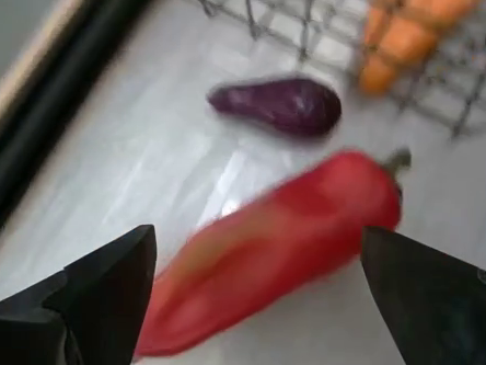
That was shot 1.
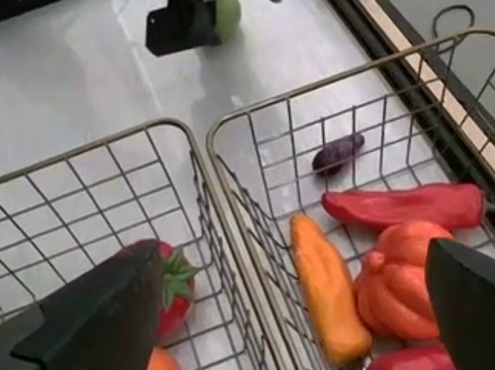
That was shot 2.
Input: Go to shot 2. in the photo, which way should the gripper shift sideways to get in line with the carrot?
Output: right
